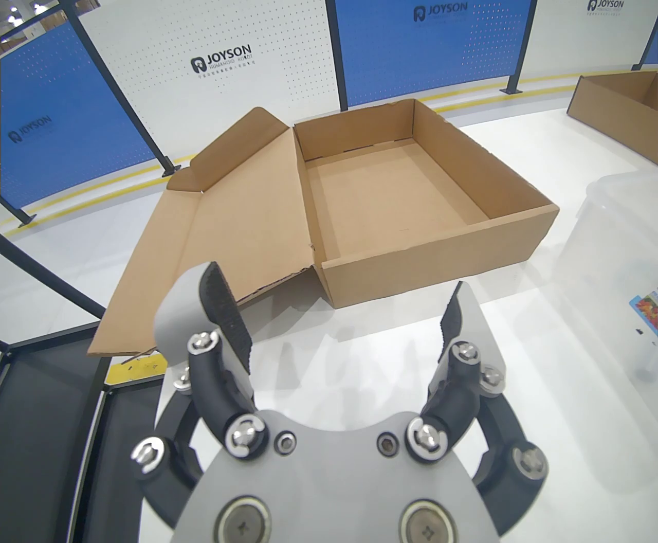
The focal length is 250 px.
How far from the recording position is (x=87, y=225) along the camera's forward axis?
5.030 feet

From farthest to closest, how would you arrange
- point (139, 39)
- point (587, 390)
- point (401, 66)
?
point (401, 66), point (139, 39), point (587, 390)

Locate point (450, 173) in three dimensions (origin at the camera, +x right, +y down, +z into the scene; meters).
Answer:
(0.173, -0.140, 0.340)

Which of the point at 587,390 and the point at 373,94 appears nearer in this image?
the point at 587,390

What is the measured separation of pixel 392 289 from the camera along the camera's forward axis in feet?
0.779

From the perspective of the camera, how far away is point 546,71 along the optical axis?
67.78 inches

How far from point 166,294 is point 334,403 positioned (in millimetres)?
247

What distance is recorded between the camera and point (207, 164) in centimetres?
41.0

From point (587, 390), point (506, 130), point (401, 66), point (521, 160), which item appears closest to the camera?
point (587, 390)

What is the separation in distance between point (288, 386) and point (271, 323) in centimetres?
6.7

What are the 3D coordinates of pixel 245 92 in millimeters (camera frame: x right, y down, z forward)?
(-521, -1164, 1546)

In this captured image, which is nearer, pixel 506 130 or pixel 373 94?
pixel 506 130

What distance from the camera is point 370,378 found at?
0.660ft

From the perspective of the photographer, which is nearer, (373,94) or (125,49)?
(125,49)

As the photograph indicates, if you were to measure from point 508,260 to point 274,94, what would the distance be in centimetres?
186.7

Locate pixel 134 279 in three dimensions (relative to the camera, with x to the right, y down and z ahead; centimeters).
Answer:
(-24.7, 0.9, 30.8)

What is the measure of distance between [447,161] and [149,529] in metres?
0.494

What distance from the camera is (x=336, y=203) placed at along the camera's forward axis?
1.166 feet

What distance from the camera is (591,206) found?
0.167m

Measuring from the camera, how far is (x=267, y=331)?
24.8 centimetres

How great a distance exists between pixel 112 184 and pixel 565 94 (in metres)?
3.423

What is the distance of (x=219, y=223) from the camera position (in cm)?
34.2

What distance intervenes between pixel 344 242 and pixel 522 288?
0.186m
